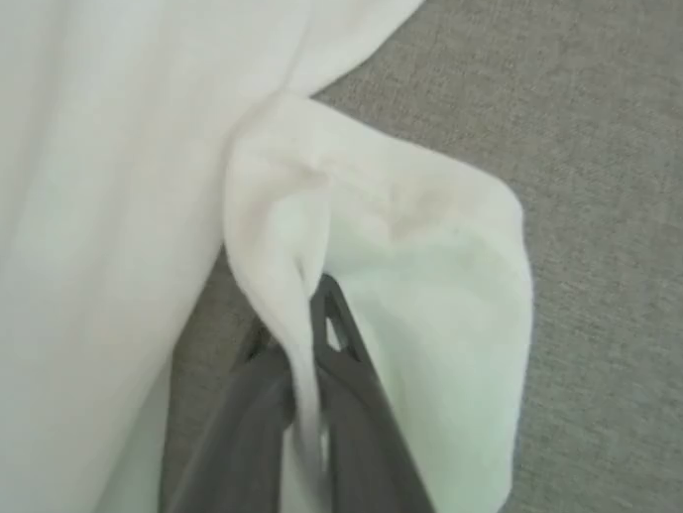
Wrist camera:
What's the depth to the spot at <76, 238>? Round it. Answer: 4 in
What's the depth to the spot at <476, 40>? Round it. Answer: 5 in
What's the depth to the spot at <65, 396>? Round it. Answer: 4 in
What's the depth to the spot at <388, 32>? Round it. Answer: 5 in
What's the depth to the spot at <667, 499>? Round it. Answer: 5 in
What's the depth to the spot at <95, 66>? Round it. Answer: 5 in
